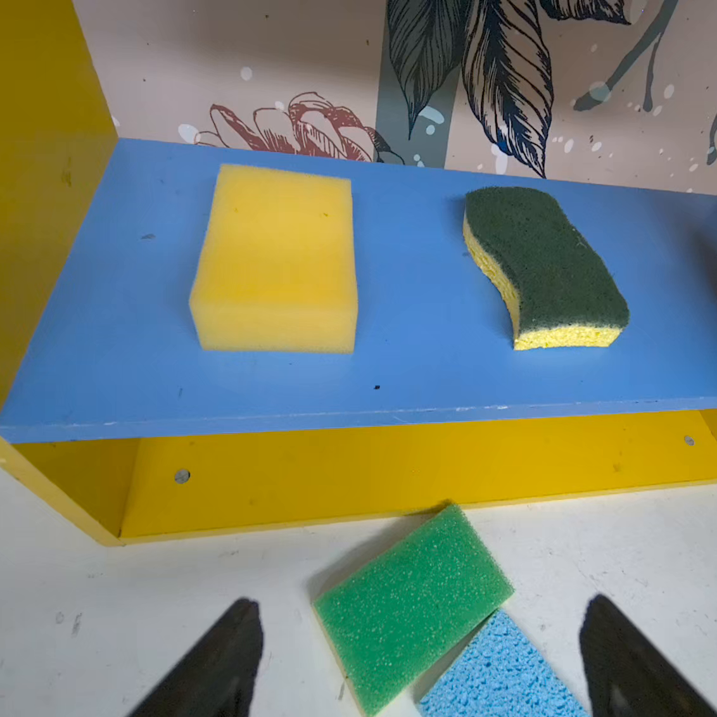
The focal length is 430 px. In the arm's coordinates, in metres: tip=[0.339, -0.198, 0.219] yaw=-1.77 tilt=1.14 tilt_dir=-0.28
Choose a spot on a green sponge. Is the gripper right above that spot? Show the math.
Green sponge: pixel (401, 610)
Going straight down, the gripper lands at: (350, 687)
Offset right in the picture ~ 0.029 m
Offset up in the picture ~ 0.037 m
Picture right, in the arm's axes = (cos(yaw), sin(yaw)) = (cos(-1.77), sin(-1.77)) = (-0.198, -0.980)
Picture up, in the arm's axes = (-sin(yaw), cos(yaw)) = (0.980, -0.198)
Move = offset right * picture right + offset up * picture up = 0.029 * (-0.198, -0.980) + 0.037 * (0.980, -0.198) = (0.031, -0.036) m
Target = tip + move = (0.339, -0.198) + (0.031, -0.036) = (0.370, -0.234) m
Length of the move = sqrt(0.031**2 + (-0.036)**2) = 0.048 m
Lined up (within 0.02 m)? 0.048 >= 0.02, so no
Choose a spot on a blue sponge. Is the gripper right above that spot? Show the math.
Blue sponge: pixel (498, 708)
Going straight down, the gripper lands at: (350, 687)
Offset right in the picture ~ 0.088 m
Offset up in the picture ~ -0.009 m
Picture right, in the arm's axes = (cos(yaw), sin(yaw)) = (cos(-1.77), sin(-1.77)) = (-0.198, -0.980)
Picture up, in the arm's axes = (-sin(yaw), cos(yaw)) = (0.980, -0.198)
Move = offset right * picture right + offset up * picture up = 0.088 * (-0.198, -0.980) + (-0.009) * (0.980, -0.198) = (-0.026, -0.084) m
Target = tip + move = (0.339, -0.198) + (-0.026, -0.084) = (0.313, -0.282) m
Length of the move = sqrt((-0.026)**2 + (-0.084)**2) = 0.088 m
Lined up (within 0.02 m)? 0.088 >= 0.02, so no
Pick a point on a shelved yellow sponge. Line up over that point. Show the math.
Shelved yellow sponge: pixel (275, 286)
Going straight down, the gripper lands at: (350, 687)
Offset right in the picture ~ -0.056 m
Offset up in the picture ~ 0.127 m
Picture right, in the arm's axes = (cos(yaw), sin(yaw)) = (cos(-1.77), sin(-1.77)) = (-0.198, -0.980)
Picture up, in the arm's axes = (-sin(yaw), cos(yaw)) = (0.980, -0.198)
Move = offset right * picture right + offset up * picture up = -0.056 * (-0.198, -0.980) + 0.127 * (0.980, -0.198) = (0.136, 0.030) m
Target = tip + move = (0.339, -0.198) + (0.136, 0.030) = (0.475, -0.168) m
Length of the move = sqrt(0.136**2 + 0.030**2) = 0.139 m
Lined up before the move (within 0.02 m)? 0.139 >= 0.02, so no
